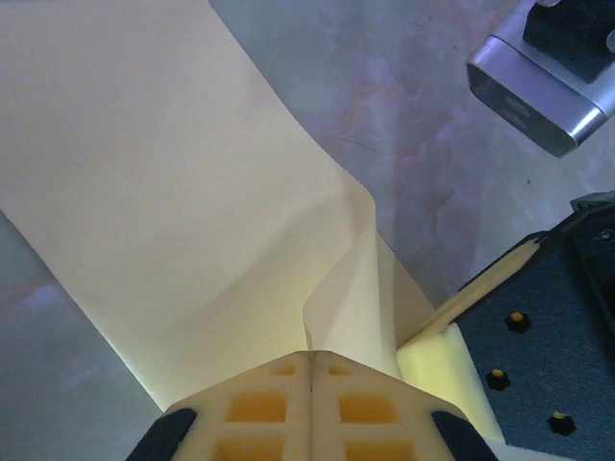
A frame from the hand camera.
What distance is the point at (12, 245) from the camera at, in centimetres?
approximately 9.6 cm
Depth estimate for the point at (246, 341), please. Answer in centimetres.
approximately 11.7 cm
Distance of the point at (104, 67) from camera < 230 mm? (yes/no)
yes
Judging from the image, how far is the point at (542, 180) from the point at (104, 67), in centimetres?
approximately 23.5 cm
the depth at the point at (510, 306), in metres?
approximately 0.100 m
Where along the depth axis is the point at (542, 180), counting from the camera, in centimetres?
approximately 22.8 cm
